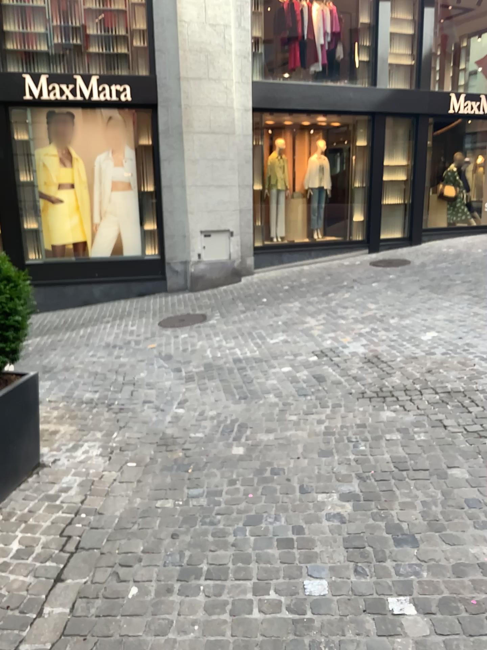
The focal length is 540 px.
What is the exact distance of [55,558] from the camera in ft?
8.05

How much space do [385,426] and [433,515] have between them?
1.10 meters

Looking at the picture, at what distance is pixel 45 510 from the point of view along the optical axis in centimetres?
283

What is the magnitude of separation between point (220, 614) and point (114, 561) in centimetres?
62

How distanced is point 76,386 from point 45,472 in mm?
1672

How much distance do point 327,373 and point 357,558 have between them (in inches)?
104

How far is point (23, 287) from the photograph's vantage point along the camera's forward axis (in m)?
3.01

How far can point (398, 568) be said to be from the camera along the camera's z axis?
2.19m

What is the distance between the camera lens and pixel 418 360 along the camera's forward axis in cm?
491

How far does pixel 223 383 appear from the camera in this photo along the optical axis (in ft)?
16.0

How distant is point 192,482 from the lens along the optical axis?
3.10m

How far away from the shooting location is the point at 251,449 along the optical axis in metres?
3.48

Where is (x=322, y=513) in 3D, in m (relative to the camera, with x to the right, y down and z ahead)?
(0.39, 0.96, 2.66)

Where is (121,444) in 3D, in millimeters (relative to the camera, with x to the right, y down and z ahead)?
(-823, 861, 3693)

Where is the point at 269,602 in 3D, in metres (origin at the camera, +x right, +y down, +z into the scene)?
(0.10, 1.09, 2.08)

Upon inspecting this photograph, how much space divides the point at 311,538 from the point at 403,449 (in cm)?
107

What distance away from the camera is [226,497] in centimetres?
289
